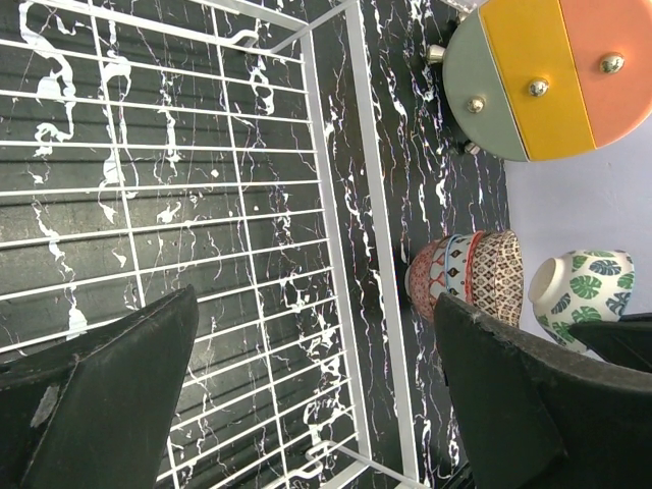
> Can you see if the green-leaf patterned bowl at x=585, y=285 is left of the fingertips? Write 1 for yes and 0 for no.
0
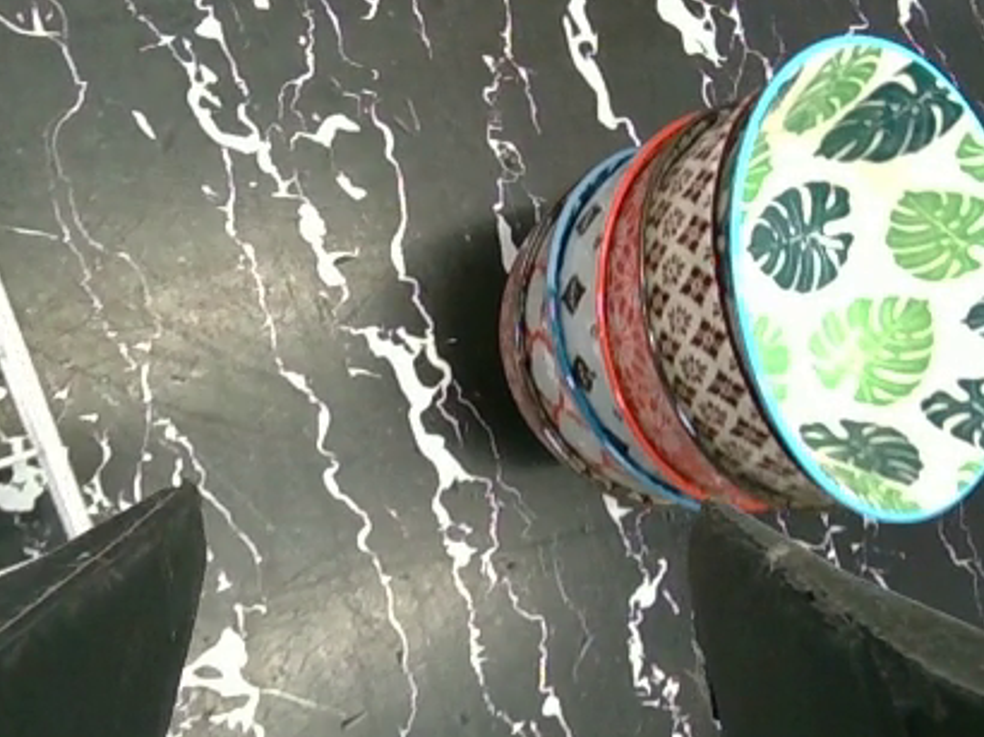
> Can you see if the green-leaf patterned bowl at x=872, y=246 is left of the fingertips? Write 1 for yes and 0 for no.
0
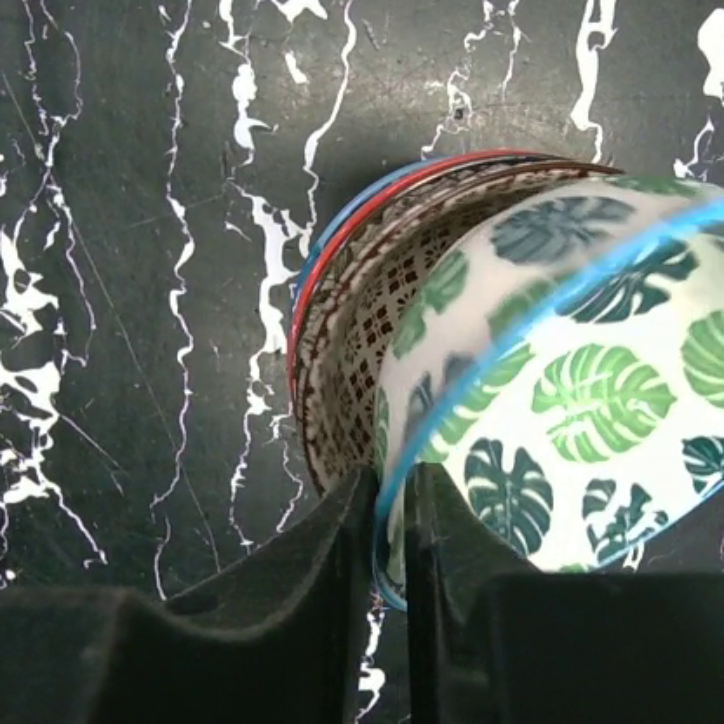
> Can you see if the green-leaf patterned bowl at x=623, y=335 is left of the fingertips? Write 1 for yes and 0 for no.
0
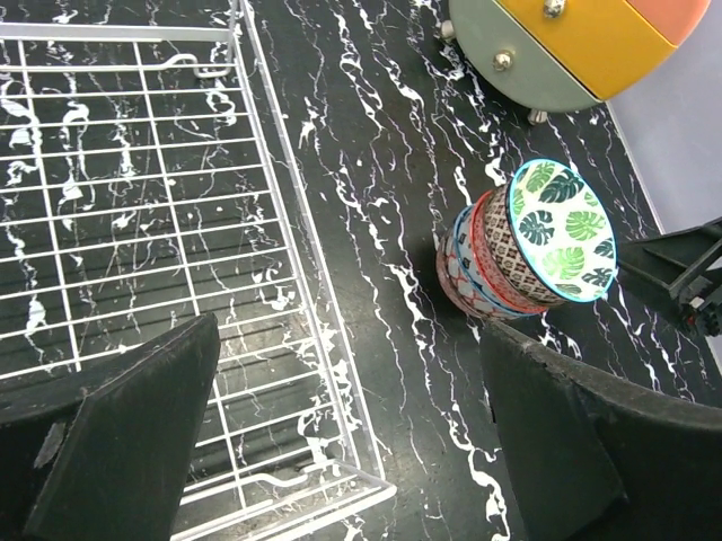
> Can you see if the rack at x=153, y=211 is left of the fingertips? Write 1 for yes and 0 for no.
1
